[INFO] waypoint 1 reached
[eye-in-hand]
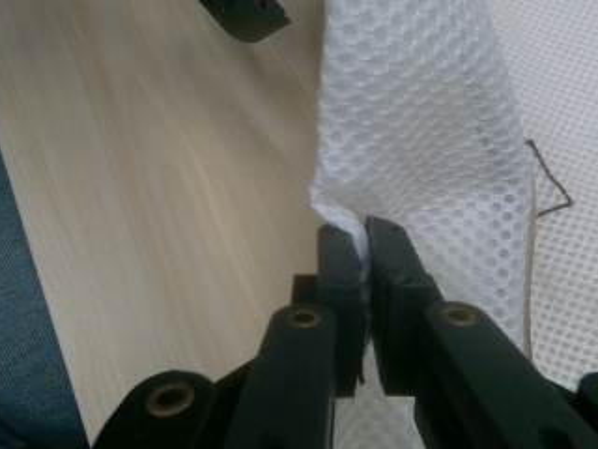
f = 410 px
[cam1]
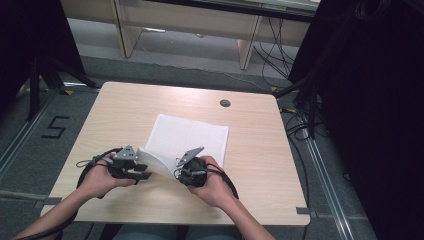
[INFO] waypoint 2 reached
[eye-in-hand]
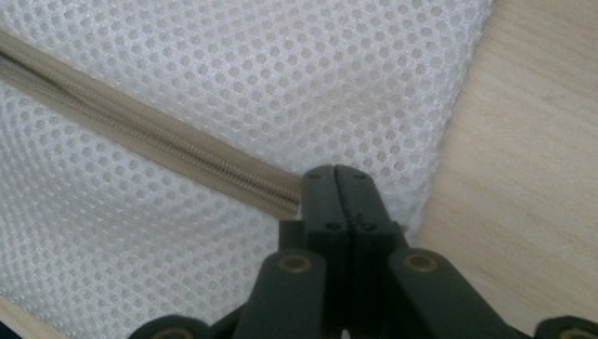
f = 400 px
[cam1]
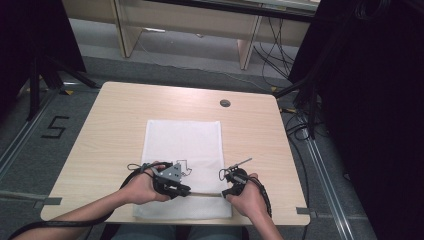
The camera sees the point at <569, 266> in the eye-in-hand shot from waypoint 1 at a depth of 160 mm.
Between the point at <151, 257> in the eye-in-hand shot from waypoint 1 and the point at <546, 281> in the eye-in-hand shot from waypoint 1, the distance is 164 mm.
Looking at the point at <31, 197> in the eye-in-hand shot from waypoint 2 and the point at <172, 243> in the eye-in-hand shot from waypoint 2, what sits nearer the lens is the point at <172, 243> in the eye-in-hand shot from waypoint 2.
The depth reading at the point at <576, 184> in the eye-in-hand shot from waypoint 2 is 113 mm.
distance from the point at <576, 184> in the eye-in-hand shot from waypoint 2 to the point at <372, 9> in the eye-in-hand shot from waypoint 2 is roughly 78 mm
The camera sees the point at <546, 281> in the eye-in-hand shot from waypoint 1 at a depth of 159 mm.
